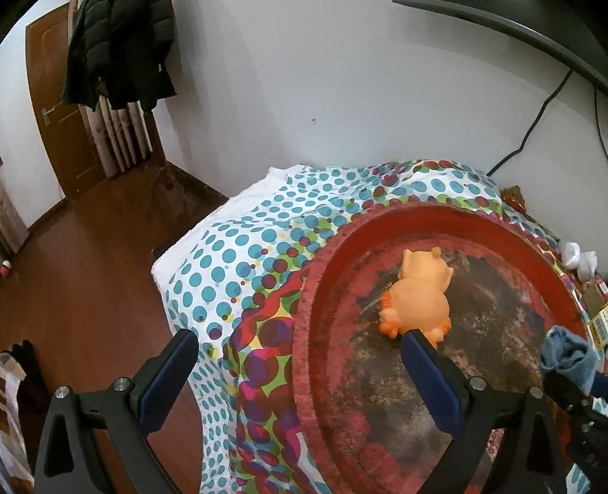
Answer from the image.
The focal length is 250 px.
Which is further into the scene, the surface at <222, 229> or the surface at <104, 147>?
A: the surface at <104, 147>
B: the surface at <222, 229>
A
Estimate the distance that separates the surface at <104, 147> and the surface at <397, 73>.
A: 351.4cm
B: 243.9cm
B
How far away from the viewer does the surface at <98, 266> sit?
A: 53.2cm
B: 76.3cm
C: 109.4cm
C
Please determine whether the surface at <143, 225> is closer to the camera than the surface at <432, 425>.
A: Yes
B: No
B
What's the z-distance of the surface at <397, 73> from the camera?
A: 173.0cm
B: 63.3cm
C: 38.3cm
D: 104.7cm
C
